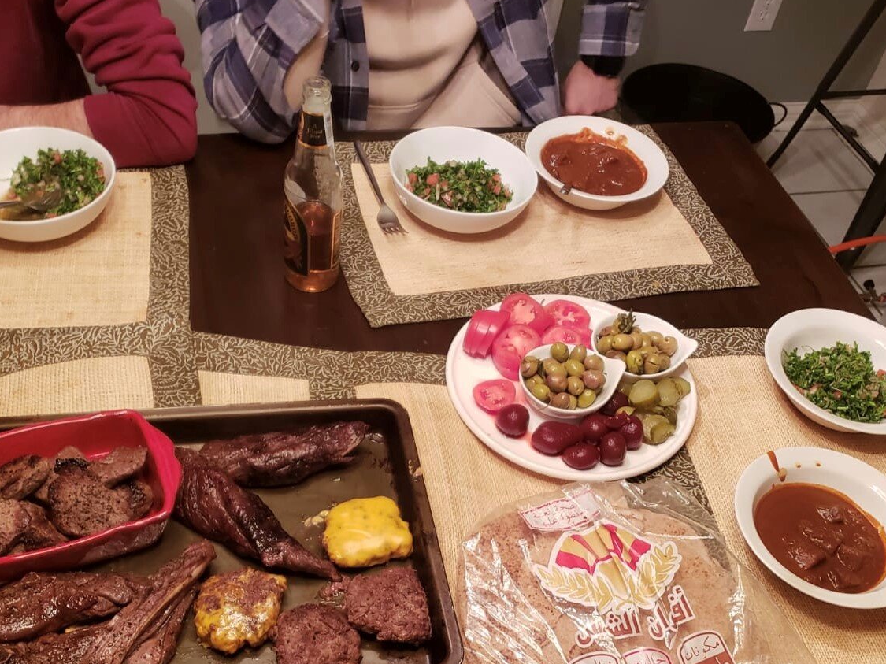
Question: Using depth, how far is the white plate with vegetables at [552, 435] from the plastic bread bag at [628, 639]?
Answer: distance from the white plate with vegetables at [552, 435] to the plastic bread bag at [628, 639] is roughly 218mm

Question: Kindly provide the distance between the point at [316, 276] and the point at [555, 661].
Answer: The Euclidean distance from the point at [316, 276] to the point at [555, 661] measures 483mm.

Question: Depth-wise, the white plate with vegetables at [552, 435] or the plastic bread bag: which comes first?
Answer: Of the white plate with vegetables at [552, 435] and the plastic bread bag, nearest the camera position is the plastic bread bag.

